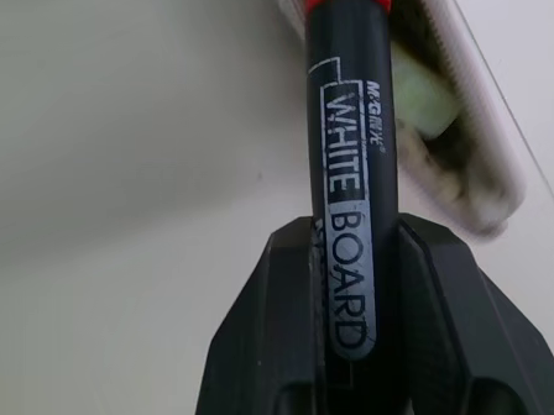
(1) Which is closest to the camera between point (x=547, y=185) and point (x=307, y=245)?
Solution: point (x=307, y=245)
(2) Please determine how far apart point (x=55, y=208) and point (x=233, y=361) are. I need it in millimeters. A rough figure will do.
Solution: 112
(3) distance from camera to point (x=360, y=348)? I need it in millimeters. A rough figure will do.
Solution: 79
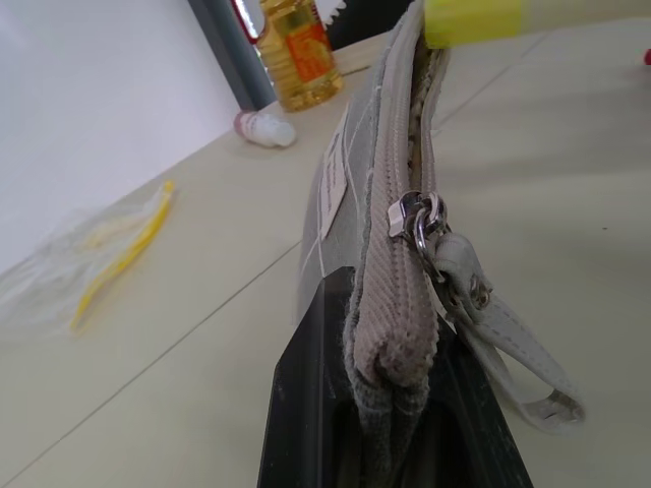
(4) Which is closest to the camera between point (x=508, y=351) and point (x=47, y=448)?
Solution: point (x=508, y=351)
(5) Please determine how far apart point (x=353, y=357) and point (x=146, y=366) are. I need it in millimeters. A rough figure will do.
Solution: 224
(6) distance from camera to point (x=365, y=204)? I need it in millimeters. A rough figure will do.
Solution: 82
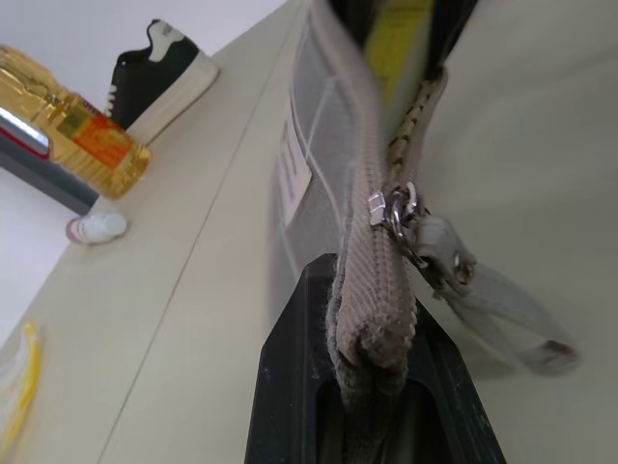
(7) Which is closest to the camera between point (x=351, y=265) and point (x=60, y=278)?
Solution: point (x=351, y=265)
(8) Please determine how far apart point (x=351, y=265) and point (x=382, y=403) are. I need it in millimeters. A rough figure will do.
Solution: 23
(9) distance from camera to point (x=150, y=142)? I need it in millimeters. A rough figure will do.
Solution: 628
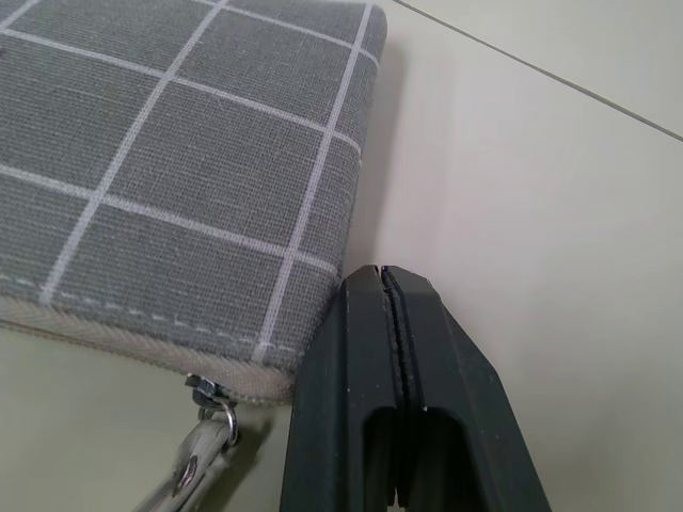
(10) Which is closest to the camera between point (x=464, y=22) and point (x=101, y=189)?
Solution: point (x=101, y=189)
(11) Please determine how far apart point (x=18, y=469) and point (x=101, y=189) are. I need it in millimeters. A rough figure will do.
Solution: 54
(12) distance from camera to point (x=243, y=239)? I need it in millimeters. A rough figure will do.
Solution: 82
